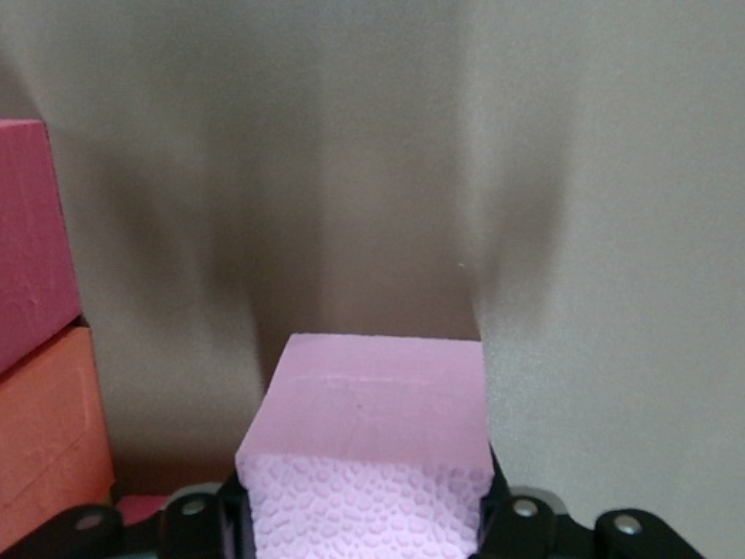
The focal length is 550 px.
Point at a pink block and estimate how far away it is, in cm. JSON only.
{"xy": [14, 298], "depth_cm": 14.2}
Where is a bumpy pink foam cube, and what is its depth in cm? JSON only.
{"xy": [365, 466], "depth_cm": 11.6}
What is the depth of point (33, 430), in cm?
14.9
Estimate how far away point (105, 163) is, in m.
0.15
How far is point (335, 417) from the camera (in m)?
0.13
